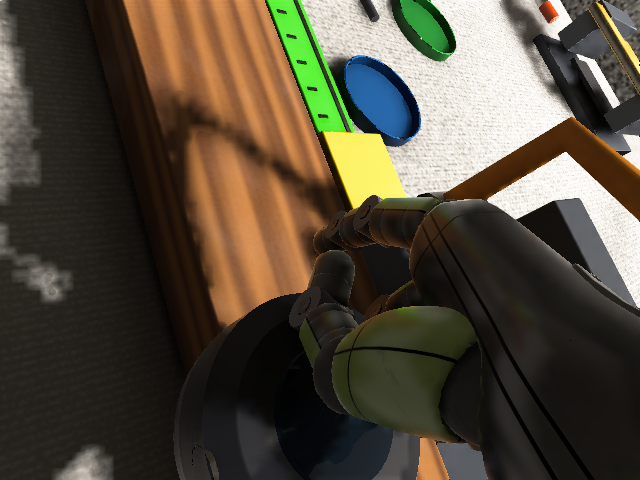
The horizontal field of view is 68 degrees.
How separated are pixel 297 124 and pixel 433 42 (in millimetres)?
408

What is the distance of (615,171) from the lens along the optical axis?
223 mm

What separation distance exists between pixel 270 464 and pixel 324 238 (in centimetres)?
9.5

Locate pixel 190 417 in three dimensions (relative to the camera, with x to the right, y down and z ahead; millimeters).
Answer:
(-46, 62, 166)

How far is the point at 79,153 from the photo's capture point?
0.997 feet

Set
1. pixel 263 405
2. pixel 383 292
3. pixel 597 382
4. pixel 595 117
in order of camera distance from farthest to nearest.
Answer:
pixel 595 117, pixel 383 292, pixel 263 405, pixel 597 382

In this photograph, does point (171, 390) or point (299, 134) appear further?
point (299, 134)

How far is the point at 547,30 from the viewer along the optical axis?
1001 millimetres

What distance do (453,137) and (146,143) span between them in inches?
16.07

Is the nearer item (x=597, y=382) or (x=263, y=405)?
(x=597, y=382)

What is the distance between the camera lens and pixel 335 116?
1.499ft

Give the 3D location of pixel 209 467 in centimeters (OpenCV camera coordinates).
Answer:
(-3.6, 7.3, 15.2)

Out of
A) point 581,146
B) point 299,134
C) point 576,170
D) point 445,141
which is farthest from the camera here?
point 576,170

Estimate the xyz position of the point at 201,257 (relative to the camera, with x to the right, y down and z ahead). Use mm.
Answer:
(-64, 9, 255)

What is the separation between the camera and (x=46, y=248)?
0.270 m

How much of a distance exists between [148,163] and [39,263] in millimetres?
84

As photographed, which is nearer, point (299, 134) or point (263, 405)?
point (263, 405)

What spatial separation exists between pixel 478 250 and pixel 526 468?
50 mm

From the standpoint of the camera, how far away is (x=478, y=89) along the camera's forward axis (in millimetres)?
686

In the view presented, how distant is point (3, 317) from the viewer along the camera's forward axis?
24.4 centimetres

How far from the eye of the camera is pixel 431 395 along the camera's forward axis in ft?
0.310

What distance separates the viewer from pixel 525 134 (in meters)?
0.715

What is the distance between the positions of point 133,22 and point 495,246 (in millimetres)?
279
